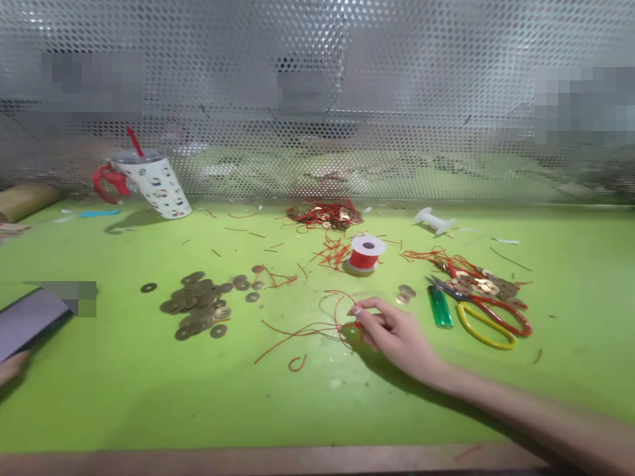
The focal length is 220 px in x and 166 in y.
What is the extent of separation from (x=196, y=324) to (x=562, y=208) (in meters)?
0.993

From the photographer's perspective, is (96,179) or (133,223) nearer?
(96,179)

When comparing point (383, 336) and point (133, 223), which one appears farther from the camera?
point (133, 223)

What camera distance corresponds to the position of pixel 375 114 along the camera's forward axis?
881 mm

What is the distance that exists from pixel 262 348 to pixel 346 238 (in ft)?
1.025

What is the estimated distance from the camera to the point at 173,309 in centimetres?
33.2

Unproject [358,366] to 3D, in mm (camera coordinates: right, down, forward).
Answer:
(52, 216, 273)

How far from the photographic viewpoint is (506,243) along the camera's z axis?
1.663 feet

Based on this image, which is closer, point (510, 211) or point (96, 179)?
point (96, 179)

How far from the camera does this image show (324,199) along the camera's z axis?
0.631 meters

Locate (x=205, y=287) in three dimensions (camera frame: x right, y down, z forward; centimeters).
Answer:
(-18.9, 11.2, 36.9)

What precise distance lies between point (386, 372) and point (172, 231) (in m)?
0.534

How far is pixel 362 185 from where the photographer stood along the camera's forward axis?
72.8 cm

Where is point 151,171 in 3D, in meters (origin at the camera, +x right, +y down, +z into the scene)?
(-0.321, -0.172, 0.427)

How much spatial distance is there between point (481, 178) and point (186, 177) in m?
1.061

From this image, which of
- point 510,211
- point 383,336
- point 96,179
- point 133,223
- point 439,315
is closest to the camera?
point 383,336

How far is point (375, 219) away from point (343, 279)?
0.852 ft

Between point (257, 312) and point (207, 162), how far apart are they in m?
0.687

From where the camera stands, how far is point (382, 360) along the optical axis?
280 millimetres

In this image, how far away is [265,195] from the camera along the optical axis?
25.33 inches

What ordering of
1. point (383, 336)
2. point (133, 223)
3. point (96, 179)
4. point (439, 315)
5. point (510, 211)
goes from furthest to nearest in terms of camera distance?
1. point (510, 211)
2. point (133, 223)
3. point (96, 179)
4. point (439, 315)
5. point (383, 336)

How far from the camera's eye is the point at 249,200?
621mm

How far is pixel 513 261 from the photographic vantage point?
45.6 centimetres
